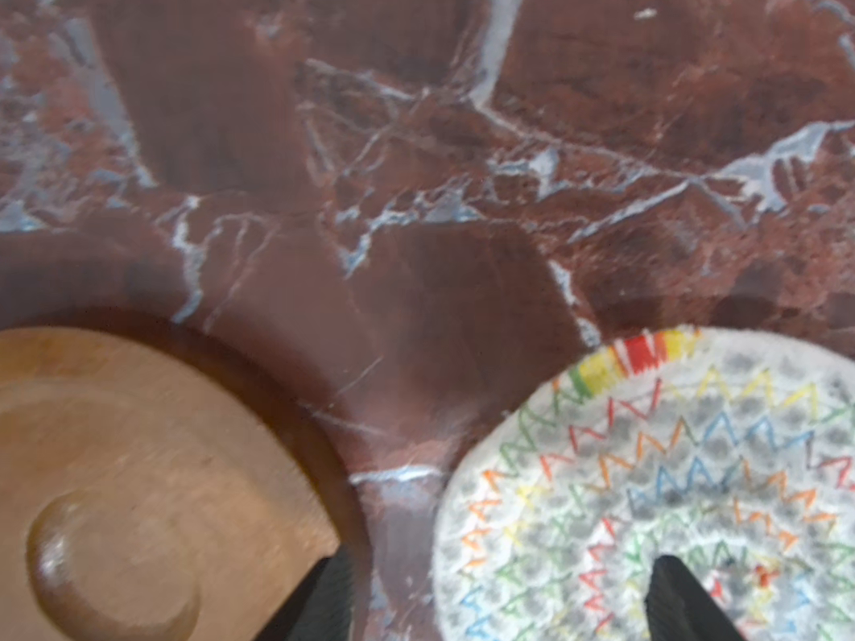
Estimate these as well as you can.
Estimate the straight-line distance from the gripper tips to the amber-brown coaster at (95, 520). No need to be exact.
0.09 m

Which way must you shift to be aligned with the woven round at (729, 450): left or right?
right

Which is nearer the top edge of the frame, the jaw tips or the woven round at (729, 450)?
the woven round at (729, 450)

